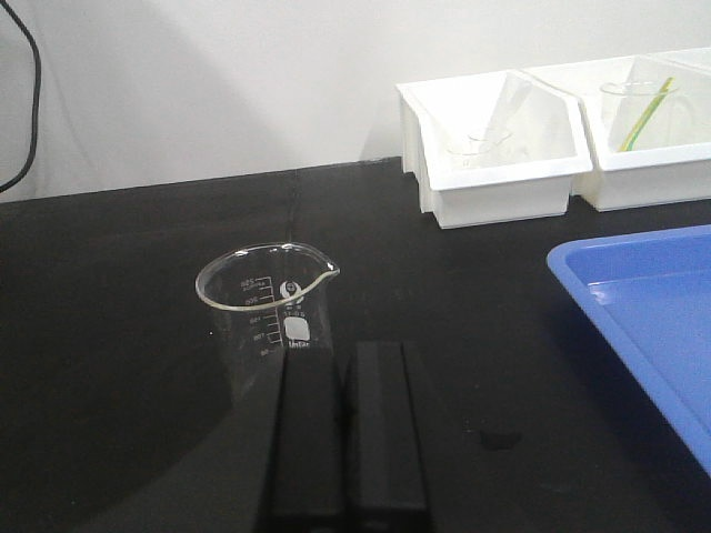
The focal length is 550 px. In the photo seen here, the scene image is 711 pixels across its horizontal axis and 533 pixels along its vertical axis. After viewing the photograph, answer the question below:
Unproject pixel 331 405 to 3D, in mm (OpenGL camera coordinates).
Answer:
(-2, -27, -92)

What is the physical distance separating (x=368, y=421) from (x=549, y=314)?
36.8cm

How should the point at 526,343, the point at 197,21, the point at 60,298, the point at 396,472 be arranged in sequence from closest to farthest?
the point at 396,472, the point at 526,343, the point at 60,298, the point at 197,21

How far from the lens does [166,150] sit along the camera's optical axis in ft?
2.618

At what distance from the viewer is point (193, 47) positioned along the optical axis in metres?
0.736

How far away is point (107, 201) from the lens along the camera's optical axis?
2.520 feet

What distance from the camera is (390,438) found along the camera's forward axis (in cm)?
8.3

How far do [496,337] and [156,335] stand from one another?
0.893 feet

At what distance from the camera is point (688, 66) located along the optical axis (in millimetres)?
615

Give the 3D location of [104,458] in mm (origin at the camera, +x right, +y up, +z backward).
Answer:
(-149, -132, -341)

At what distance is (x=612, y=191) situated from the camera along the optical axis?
0.552 m

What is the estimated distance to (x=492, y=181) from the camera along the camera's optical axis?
52.5cm

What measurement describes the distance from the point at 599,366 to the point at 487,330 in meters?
0.079

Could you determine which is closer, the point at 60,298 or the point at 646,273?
the point at 646,273

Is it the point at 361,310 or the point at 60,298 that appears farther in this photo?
the point at 60,298

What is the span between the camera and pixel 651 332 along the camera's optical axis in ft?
1.258

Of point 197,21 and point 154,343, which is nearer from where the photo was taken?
point 154,343

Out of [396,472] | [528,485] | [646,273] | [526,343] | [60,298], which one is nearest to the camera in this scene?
[396,472]

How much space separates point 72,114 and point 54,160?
0.252ft

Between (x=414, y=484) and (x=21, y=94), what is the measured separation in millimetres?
849

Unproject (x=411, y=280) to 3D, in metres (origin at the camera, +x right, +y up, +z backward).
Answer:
(0.059, -0.032, -0.489)

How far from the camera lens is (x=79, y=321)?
0.489m

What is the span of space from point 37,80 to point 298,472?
807 millimetres
